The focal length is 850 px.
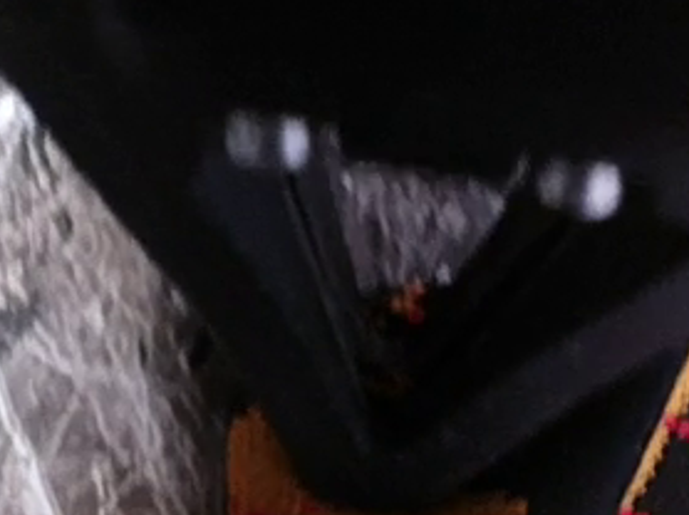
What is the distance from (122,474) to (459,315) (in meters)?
0.046

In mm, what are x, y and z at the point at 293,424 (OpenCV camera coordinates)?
(-5, 16, 78)

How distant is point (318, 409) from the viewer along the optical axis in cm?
7.6

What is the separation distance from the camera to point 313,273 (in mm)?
70

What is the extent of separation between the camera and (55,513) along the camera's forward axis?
0.308ft

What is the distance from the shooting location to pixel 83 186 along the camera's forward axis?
0.096 metres

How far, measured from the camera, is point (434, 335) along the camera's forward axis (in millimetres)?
82

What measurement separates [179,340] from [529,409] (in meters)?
0.044

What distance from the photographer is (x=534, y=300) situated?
0.070 metres

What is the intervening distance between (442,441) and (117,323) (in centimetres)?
4.2

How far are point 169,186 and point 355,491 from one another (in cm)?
3.9

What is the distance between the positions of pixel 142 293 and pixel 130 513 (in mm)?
27

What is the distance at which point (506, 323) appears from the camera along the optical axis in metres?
0.073

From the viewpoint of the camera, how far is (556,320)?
0.068 meters

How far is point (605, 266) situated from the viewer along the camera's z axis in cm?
6.3

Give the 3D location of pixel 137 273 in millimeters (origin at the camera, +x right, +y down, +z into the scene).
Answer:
(-24, 2, 98)

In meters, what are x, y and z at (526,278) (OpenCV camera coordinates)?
(0.015, 0.002, 0.070)
